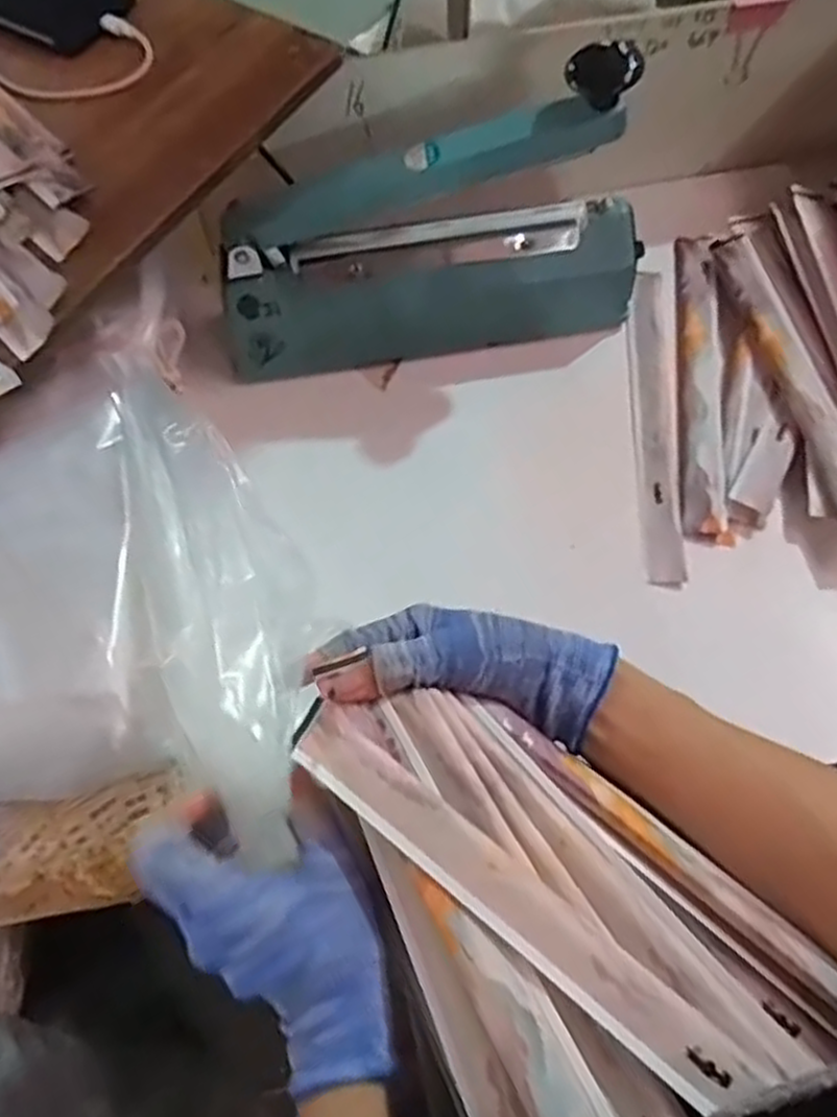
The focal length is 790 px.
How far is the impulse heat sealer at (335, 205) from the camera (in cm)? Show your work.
Edges: (220, 270), (627, 202)
Physical span ≈ 29.1 cm
Apparent span = √((627 - 220)² + (270 - 202)²) = 413 px
Depth = focal length × physical span / apparent span = 790 × 29.1 / 413 = 55.7 cm
